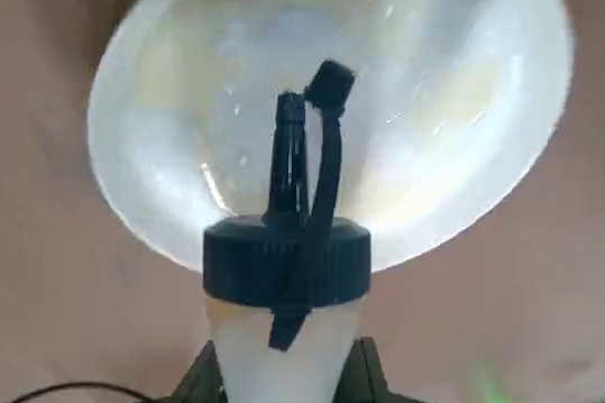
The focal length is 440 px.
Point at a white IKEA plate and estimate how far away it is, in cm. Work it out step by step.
Position in the image: (452, 36)
Edges: (89, 108), (562, 108)
Size in pixels = 562 - 89 = 473 px
True size ≈ 17.3 cm
Distance = focal length * true size / size in pixels = 440 * 17.3 / 473 = 16.1 cm
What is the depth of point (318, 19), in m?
0.142
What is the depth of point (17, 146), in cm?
16.6
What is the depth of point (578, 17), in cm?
16.6
